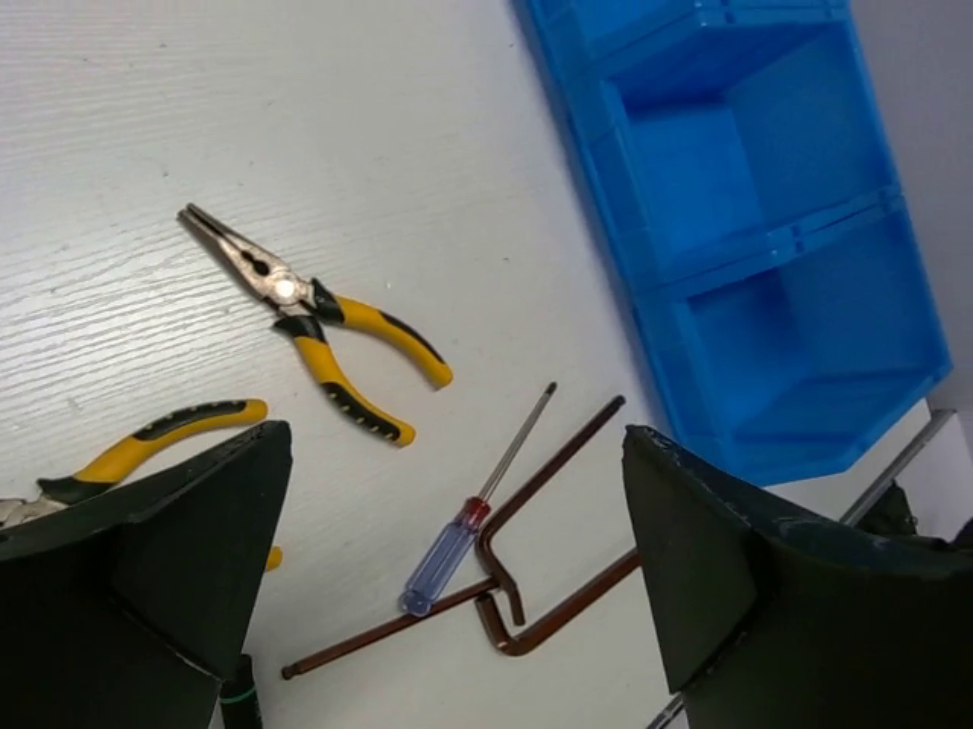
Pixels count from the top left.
Operator: To move the view from the long brown hex key at (514,646) over to the yellow-and-black-handled pliers at (301,302), should the camera pan left or right?
Robot: left
Operator: To help someone find the yellow-and-black-handled pliers at (301,302), should I tell them to look right of the long brown hex key at (514,646) in the image?
Robot: no
